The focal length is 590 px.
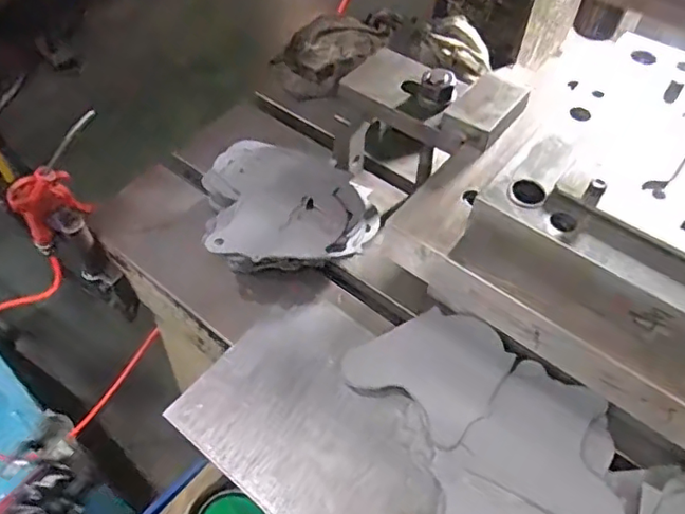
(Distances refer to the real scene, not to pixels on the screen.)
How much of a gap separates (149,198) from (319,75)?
309 mm

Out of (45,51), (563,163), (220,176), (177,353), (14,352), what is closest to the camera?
(563,163)

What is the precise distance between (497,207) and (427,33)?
1.311 ft

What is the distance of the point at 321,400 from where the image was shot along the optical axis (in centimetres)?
57.2

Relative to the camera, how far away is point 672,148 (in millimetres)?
503

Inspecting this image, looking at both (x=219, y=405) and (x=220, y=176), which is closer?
(x=219, y=405)

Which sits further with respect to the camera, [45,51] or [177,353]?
[45,51]

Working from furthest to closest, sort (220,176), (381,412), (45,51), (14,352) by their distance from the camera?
(45,51), (14,352), (220,176), (381,412)

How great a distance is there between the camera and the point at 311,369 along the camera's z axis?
59.0cm

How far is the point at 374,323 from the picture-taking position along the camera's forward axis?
629 mm

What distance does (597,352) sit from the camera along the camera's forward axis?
461mm

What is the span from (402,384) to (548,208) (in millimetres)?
219

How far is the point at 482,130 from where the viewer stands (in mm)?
559

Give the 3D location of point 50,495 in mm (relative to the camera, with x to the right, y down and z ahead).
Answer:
(-250, 204, 491)

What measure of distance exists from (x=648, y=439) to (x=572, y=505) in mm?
121

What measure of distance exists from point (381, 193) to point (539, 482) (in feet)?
1.22

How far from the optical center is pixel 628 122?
523 mm

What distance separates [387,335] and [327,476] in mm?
150

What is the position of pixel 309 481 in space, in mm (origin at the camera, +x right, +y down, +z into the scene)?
(-31, 204, 533)

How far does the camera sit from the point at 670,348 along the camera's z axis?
43.7cm

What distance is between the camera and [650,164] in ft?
1.61

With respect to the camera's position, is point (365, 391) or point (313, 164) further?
point (313, 164)

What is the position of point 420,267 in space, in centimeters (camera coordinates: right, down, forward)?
(6.9, 0.9, 52.9)
